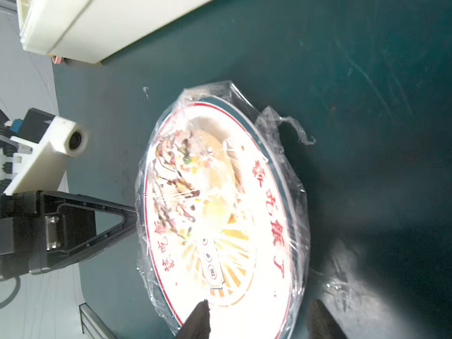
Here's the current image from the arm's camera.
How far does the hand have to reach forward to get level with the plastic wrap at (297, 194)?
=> Approx. 41 millimeters
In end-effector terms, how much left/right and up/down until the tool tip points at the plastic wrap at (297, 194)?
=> Right 19 millimeters, up 34 millimeters
